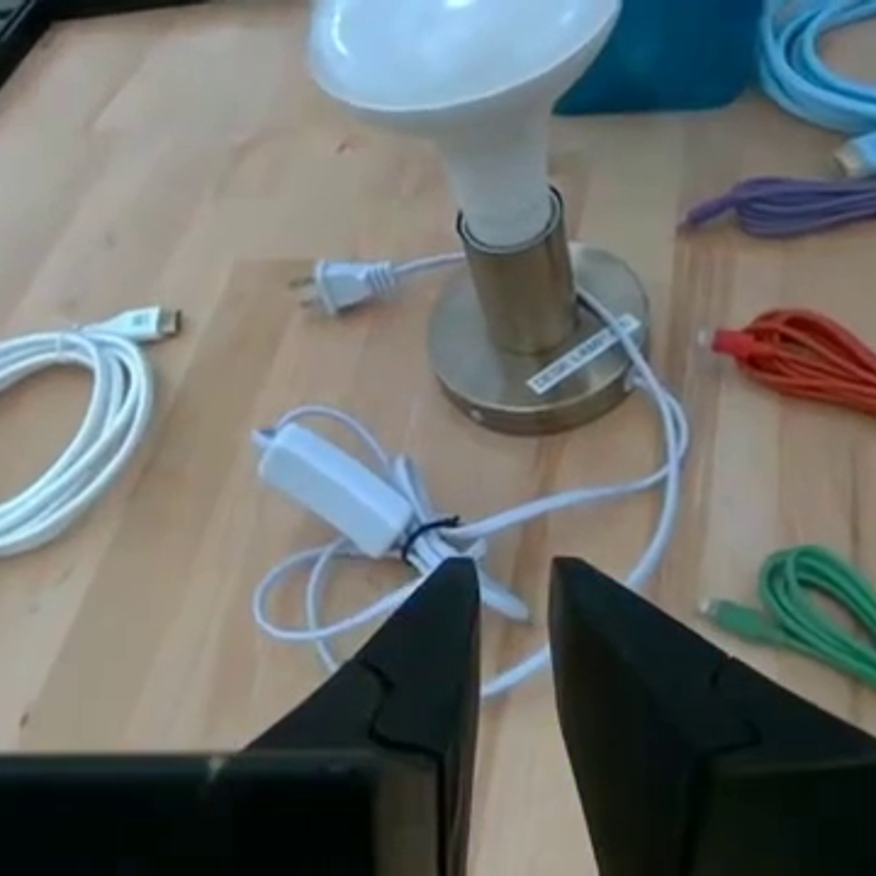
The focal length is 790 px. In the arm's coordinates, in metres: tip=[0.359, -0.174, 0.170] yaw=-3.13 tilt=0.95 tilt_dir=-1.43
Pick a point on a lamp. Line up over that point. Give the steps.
Lamp: at (490, 147)
Where the gripper would land: (564, 807)
Error right in the image ≈ -0.002 m
Error up in the image ≈ 0.159 m
Image right, in the arm's axes = (cos(yaw), sin(yaw)) = (cos(-3.13), sin(-3.13)) = (-1.000, -0.012)
Image up, in the arm's axes = (-sin(yaw), cos(yaw)) = (0.012, -1.000)
Move = error right × image right + error up × image up = -0.002 × (-1.000, -0.012) + 0.159 × (0.012, -1.000) = (0.004, -0.159) m
New position = tip + move = (0.359, -0.174) + (0.004, -0.159) = (0.363, -0.333) m
Distance to move = √(0.004² + (-0.159)²) = 0.159 m
Already lined up (within 0.02 m)? 0.159 ≥ 0.02, so no
